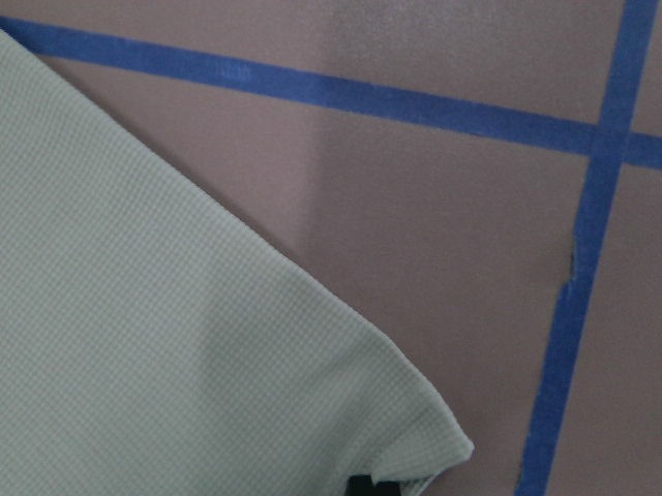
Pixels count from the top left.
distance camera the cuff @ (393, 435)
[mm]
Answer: 148 millimetres from the camera.
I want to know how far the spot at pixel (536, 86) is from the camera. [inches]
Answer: It's about 5.9 inches away.
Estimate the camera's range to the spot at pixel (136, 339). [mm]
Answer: Looks like 157 millimetres.
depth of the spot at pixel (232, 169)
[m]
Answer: The depth is 0.157 metres.
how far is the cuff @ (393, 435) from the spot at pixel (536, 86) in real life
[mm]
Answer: The distance is about 118 millimetres.
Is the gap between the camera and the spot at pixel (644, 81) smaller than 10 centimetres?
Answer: no
